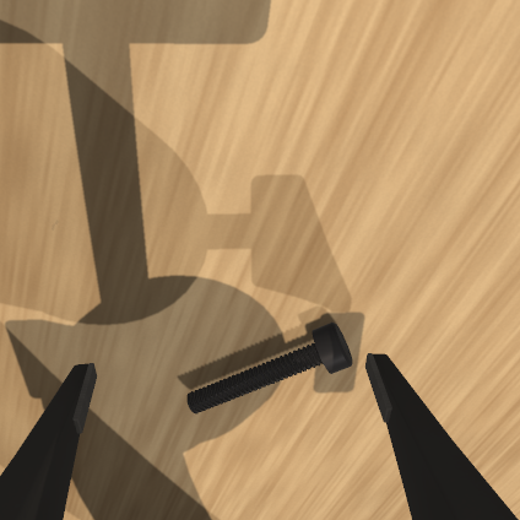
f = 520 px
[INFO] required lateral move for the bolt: right
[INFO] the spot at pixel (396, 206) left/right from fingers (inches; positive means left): -1.9
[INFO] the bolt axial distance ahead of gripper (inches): 0.4
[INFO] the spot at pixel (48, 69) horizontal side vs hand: left
